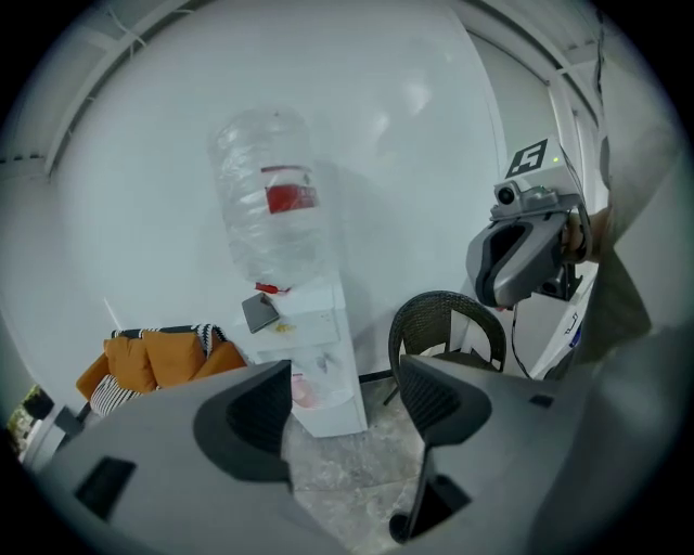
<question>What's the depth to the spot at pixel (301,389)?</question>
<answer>50.7 centimeters.</answer>
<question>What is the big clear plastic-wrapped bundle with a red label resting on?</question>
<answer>A white cabinet</answer>
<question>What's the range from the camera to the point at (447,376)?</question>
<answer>5.7 centimeters.</answer>
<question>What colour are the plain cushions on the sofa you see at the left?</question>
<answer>Orange-brown</answer>
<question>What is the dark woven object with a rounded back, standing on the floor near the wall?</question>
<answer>A wicker chair</answer>
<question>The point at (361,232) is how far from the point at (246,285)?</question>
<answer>56.0 centimeters.</answer>
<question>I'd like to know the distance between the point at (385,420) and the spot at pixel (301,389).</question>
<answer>62.2 centimeters.</answer>
